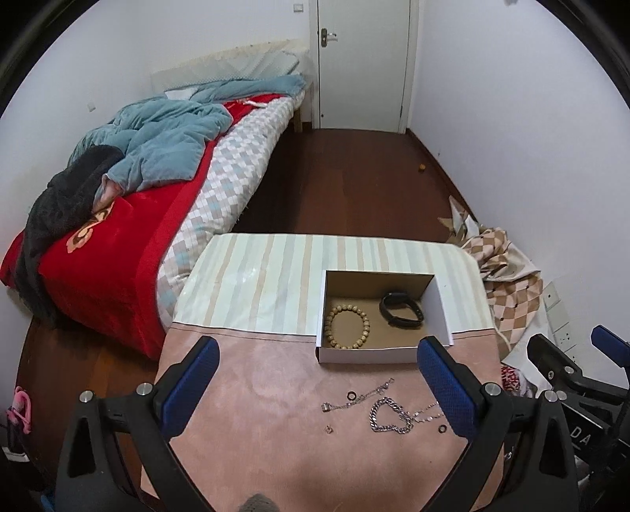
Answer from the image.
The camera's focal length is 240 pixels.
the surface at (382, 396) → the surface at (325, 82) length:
235 centimetres
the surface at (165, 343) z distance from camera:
35 centimetres
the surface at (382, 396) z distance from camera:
30 centimetres
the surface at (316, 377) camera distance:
32 centimetres
